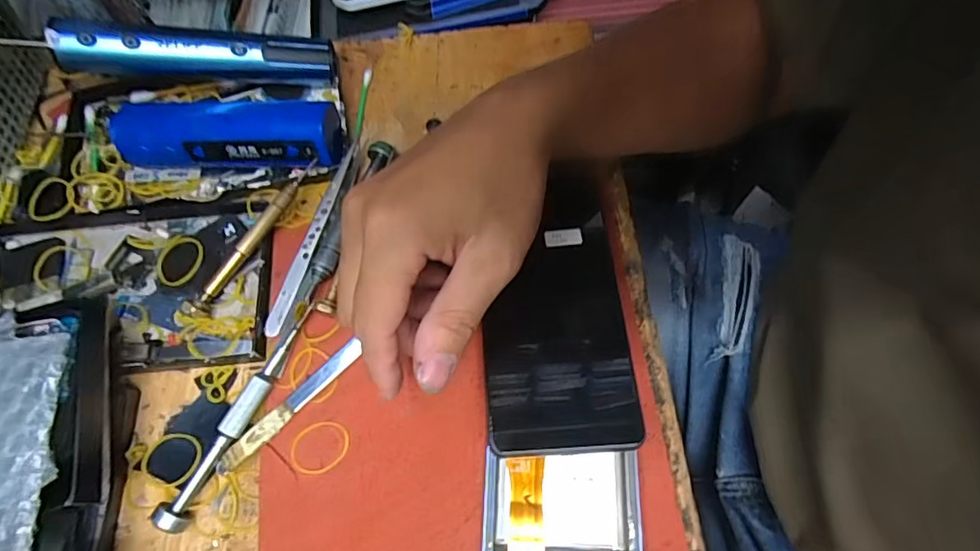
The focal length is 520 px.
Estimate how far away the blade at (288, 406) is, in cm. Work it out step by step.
Edges: (217, 472), (360, 342)
Physical size parallel to the image plane ~ 10.2 cm
Size in the image = sqrt((360 - 217)**2 + (472 - 342)**2) = 193 px
Depth = focal length * physical size / size in the image = 520 * 10.2 / 193 = 27.5 cm
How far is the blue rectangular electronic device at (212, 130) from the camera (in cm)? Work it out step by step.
Edges: (109, 133), (345, 133)
Physical size parallel to the image plane ~ 14.5 cm
Size in the image = 345 - 109 = 236 px
Depth = focal length * physical size / size in the image = 520 * 14.5 / 236 = 31.9 cm
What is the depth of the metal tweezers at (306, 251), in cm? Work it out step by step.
Edges: (358, 145), (265, 336)
Physical size parallel to the image plane ~ 12.5 cm
Size in the image = sqrt((358 - 265)**2 + (336 - 145)**2) = 212 px
Depth = focal length * physical size / size in the image = 520 * 12.5 / 212 = 30.7 cm
